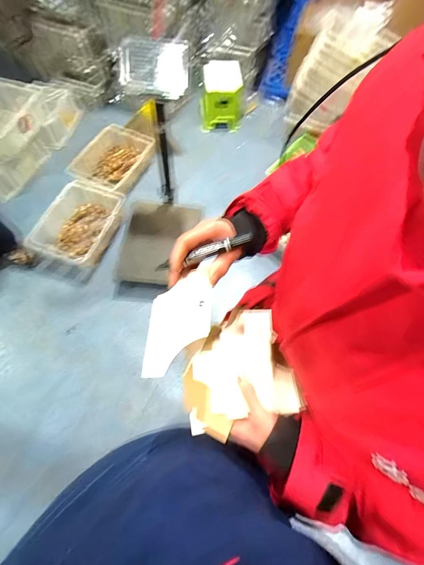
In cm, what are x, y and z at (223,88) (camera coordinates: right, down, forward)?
(7.9, -135.7, 183.6)

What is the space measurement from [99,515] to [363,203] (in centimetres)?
42.6

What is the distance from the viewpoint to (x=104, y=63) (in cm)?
180.2

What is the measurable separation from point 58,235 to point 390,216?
1.725 m

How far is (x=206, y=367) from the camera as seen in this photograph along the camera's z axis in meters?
0.373

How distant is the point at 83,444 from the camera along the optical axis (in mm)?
1179

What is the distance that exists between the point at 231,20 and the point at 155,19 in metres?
0.669

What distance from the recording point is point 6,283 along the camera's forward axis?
1421 millimetres

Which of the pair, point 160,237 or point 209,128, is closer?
point 160,237

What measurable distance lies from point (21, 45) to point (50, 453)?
2599 mm

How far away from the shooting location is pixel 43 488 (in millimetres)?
1101

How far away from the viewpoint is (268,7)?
1754mm

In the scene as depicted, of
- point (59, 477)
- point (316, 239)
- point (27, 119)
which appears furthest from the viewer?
point (27, 119)

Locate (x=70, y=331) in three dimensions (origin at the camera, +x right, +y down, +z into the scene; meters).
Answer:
(-0.741, 0.257, 1.378)

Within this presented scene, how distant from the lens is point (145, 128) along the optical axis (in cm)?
178.6

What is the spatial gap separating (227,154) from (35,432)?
76.09 inches

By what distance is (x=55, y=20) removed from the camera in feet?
5.453

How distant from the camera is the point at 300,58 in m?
1.872

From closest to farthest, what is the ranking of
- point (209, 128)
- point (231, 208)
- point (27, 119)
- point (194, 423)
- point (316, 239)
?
point (316, 239)
point (194, 423)
point (231, 208)
point (27, 119)
point (209, 128)

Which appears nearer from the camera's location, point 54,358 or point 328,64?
point 54,358

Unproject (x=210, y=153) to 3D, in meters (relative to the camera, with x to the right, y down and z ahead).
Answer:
(-0.007, -0.869, 1.771)

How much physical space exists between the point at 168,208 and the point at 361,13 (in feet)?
5.554

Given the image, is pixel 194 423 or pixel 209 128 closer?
pixel 194 423
